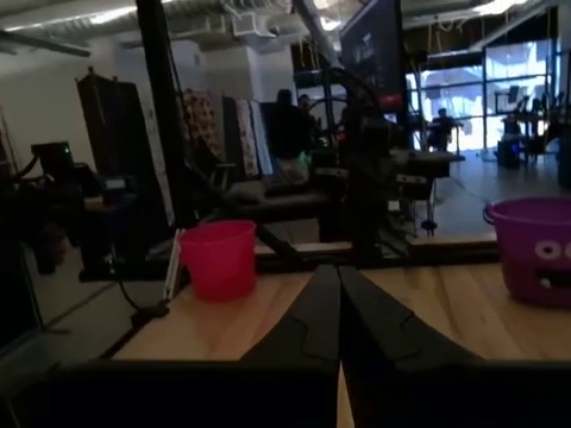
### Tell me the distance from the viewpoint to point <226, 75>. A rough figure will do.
5.6m.

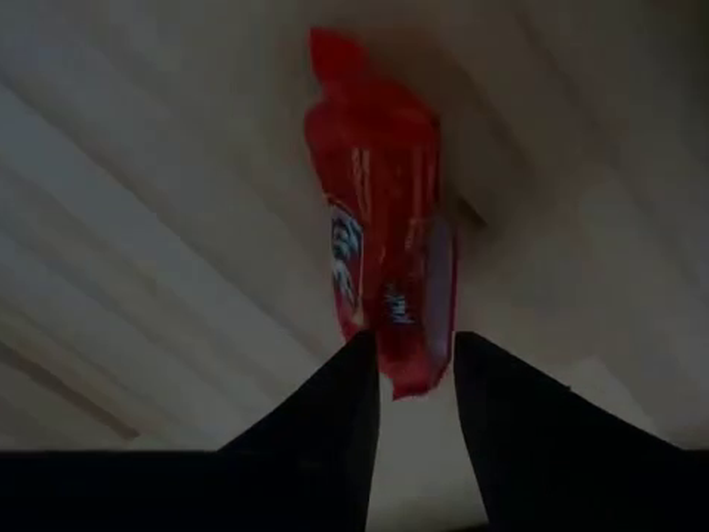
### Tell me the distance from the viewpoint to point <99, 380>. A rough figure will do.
0.2m.

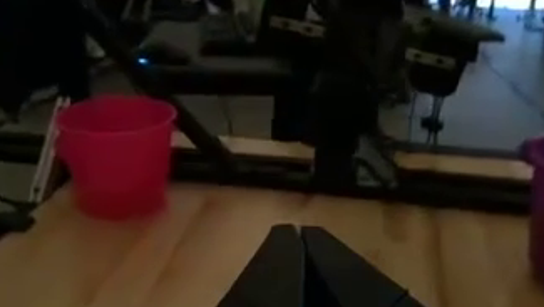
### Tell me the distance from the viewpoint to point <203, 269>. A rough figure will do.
0.6m.

